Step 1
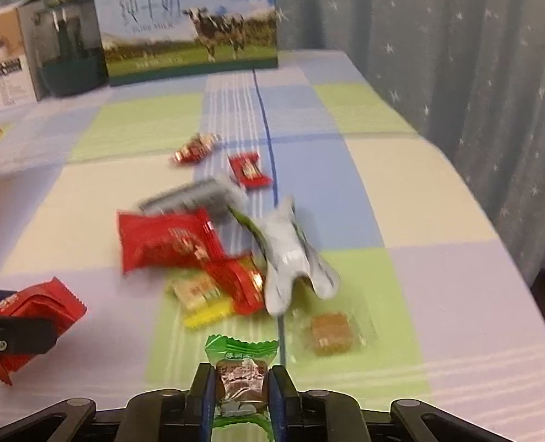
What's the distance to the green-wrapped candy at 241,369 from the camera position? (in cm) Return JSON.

{"value_cm": 13.3}

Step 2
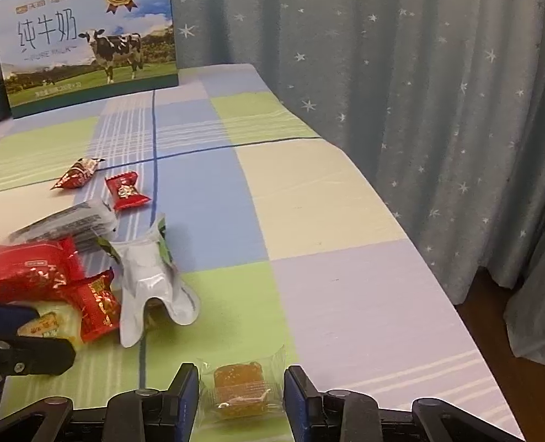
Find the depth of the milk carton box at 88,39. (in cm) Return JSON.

{"value_cm": 52.9}

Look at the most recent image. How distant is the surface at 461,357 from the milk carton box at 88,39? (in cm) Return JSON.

{"value_cm": 60.5}

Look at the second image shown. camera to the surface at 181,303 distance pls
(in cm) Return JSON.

{"value_cm": 18.9}

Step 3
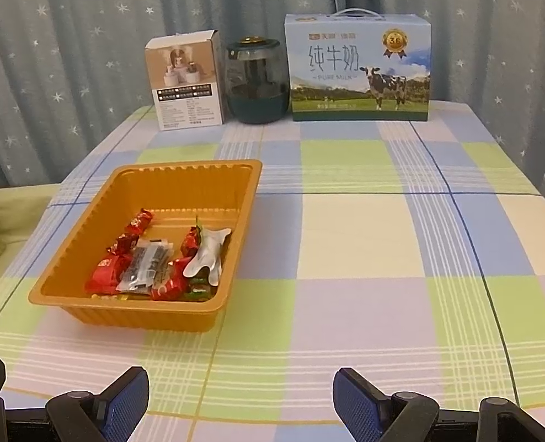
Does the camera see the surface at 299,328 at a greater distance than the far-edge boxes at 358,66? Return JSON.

{"value": false}

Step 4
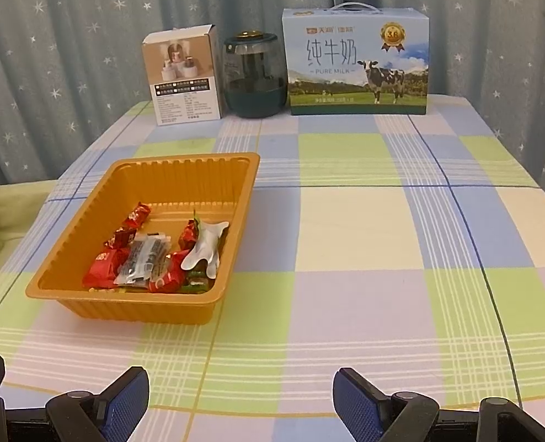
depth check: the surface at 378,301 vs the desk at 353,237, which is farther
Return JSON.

{"value": "desk at 353,237"}

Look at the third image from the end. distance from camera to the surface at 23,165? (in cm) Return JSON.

{"value_cm": 39.0}

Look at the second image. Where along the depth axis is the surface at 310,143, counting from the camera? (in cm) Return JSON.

{"value_cm": 40.4}

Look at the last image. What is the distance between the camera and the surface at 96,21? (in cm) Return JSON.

{"value_cm": 90.7}

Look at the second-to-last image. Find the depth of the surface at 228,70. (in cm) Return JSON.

{"value_cm": 76.5}

